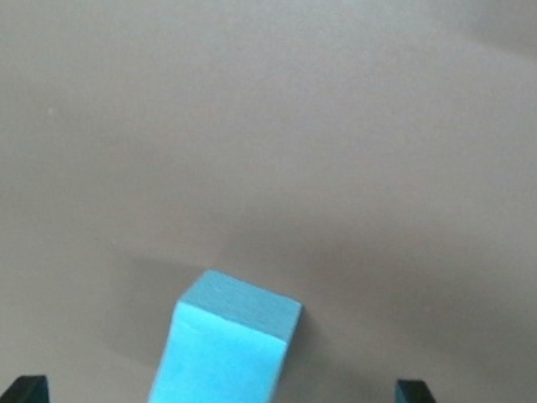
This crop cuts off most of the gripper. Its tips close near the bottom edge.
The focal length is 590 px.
distance from fingertips to the blue block at <229, 335>?
=> ~12.9cm
